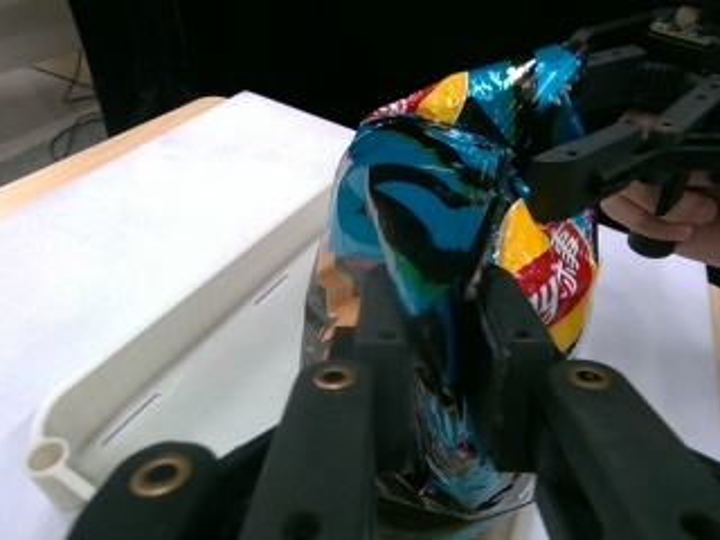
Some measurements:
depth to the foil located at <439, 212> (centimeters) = 9.7
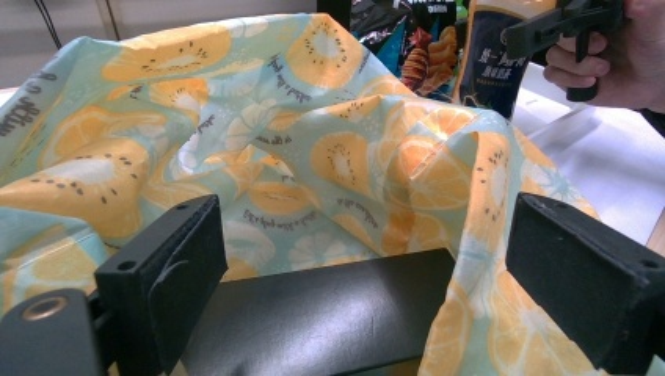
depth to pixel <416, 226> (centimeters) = 18.4
